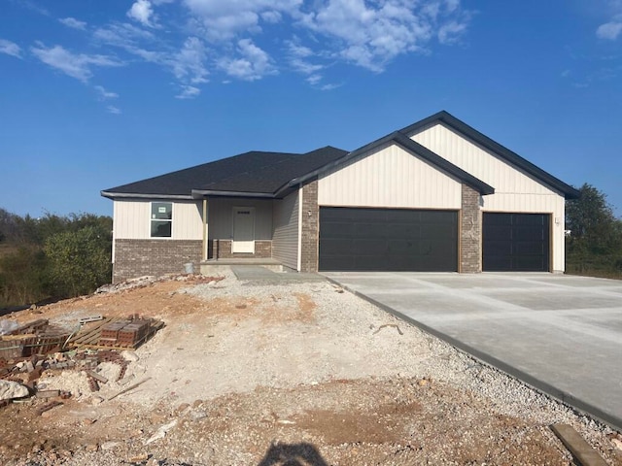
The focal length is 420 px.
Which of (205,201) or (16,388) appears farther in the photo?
(205,201)

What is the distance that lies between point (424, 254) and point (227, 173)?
961 centimetres

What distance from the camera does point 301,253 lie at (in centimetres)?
1363

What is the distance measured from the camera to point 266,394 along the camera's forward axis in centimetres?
455

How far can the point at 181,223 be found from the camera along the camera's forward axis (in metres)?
17.2

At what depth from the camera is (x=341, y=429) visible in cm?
371

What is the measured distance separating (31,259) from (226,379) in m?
21.0

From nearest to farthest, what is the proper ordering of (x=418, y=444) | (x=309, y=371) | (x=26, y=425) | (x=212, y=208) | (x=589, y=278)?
(x=418, y=444) → (x=26, y=425) → (x=309, y=371) → (x=589, y=278) → (x=212, y=208)

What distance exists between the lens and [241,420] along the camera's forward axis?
13.0 feet

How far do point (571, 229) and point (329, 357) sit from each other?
92.1ft

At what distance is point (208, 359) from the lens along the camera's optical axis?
5.74 metres

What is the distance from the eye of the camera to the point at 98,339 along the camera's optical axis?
21.3ft

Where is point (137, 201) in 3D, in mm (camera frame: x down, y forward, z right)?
(-1273, 16828, -6993)

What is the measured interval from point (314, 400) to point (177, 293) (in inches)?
263

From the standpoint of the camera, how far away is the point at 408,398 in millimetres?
4328

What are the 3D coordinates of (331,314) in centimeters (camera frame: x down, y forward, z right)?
(153, 787, 39)

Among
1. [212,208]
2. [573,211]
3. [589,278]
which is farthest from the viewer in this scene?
[573,211]

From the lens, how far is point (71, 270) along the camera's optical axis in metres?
18.9

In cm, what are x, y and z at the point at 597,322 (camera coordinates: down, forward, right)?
(147, 681, 467)

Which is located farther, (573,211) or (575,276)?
(573,211)

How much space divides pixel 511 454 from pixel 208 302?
6.82m

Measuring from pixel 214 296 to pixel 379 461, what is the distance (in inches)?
268

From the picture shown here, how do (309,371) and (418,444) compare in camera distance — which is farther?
(309,371)
